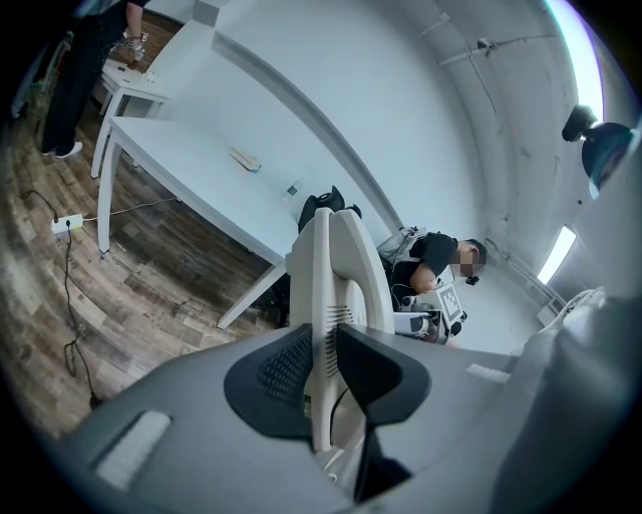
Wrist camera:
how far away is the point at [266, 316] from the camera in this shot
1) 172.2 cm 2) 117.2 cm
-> 2) 117.2 cm
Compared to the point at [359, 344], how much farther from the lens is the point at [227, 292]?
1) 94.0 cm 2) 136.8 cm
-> 1) 94.0 cm
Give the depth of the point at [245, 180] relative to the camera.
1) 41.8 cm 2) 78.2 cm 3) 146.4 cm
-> 2) 78.2 cm
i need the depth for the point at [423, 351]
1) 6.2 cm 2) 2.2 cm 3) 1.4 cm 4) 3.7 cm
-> 1) 6.2 cm
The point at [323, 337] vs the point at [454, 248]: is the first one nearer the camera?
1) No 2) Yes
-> 2) Yes
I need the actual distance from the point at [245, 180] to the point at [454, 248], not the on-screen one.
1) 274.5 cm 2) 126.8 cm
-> 2) 126.8 cm
